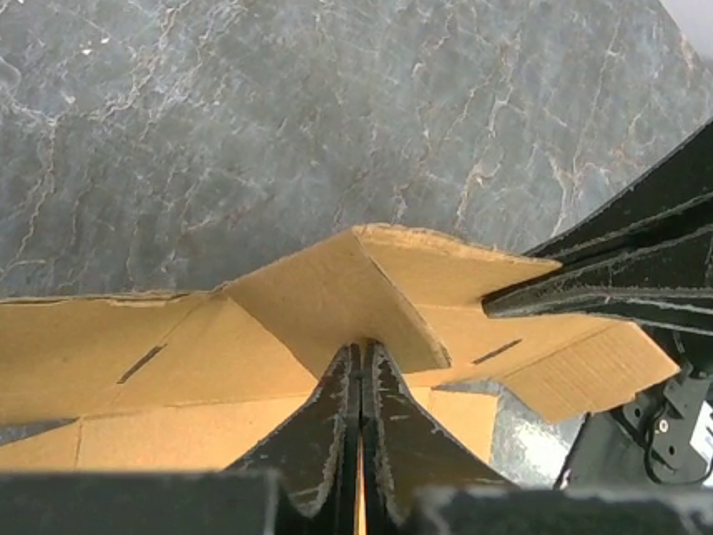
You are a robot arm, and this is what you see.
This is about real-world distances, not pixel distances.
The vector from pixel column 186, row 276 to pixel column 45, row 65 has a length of 11.0 centimeters.
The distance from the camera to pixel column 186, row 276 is 29.8 centimeters.
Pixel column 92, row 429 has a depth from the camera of 24.1 centimeters.
